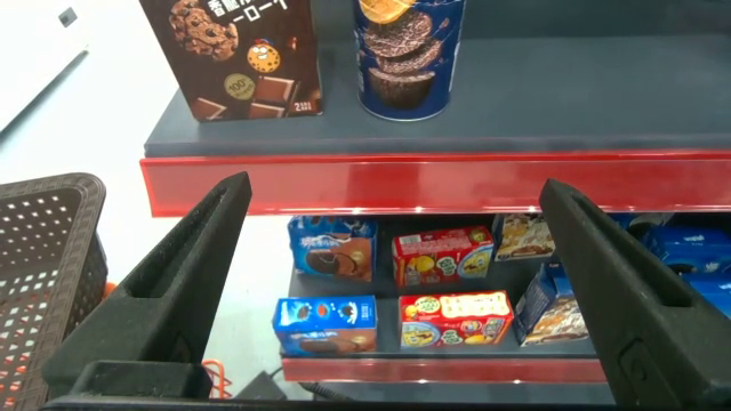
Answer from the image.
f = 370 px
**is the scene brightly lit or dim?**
brightly lit

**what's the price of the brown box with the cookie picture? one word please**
unknown

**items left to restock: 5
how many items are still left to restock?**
there are 5 items left to restock.

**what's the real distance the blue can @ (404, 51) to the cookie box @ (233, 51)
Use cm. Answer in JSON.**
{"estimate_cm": 10.0}

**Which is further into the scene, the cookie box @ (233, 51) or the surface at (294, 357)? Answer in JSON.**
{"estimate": "surface at (294, 357)"}

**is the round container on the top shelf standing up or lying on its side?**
it's standing upright.

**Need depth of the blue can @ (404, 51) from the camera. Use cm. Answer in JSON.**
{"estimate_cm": 20.9}

